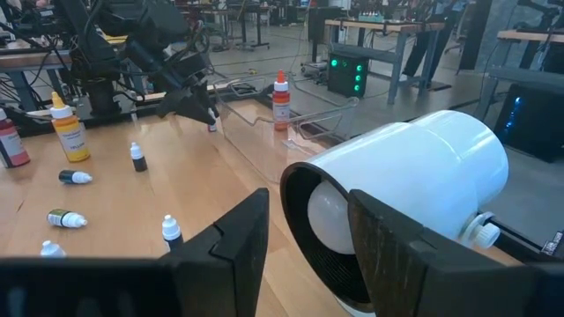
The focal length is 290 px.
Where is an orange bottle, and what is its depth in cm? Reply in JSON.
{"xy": [65, 122], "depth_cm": 46.0}
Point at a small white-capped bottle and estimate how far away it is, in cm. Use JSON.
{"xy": [48, 249], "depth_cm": 25.6}
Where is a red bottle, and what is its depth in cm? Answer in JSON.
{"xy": [14, 158], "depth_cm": 46.9}
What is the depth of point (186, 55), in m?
0.529
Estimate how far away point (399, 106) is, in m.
3.025
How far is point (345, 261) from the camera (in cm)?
21.5
